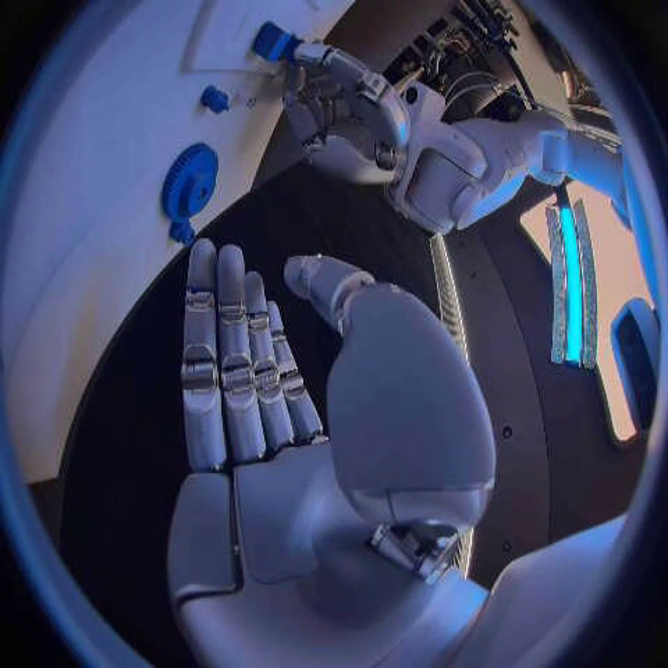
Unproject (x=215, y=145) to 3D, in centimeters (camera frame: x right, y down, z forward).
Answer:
(-10.7, -14.3, 12.6)

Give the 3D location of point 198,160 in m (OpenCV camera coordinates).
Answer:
(-0.104, -0.111, 0.106)

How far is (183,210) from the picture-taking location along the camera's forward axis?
0.125 metres

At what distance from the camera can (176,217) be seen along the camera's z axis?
0.126 m

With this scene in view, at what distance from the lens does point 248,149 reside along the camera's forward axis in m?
0.182

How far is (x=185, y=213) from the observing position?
0.128 m

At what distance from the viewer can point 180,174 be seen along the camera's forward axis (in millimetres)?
99

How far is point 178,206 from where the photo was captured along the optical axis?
120mm

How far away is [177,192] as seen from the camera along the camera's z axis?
4.25 inches

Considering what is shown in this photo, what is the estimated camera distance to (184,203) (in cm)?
12.0

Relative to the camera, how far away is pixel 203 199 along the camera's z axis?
135mm
